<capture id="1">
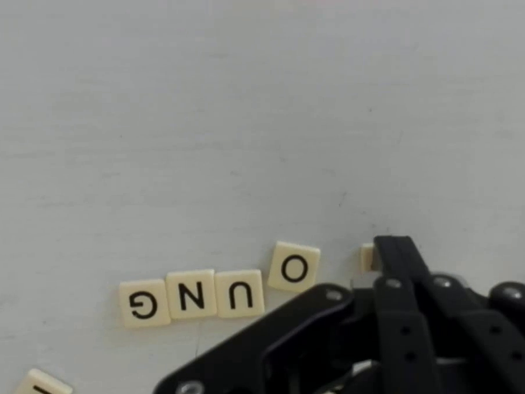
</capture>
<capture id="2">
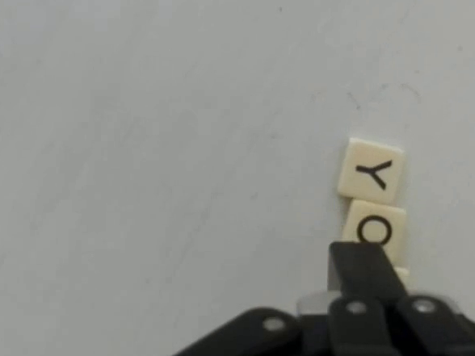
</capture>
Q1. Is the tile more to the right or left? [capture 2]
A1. Right.

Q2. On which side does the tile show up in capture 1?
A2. Left.

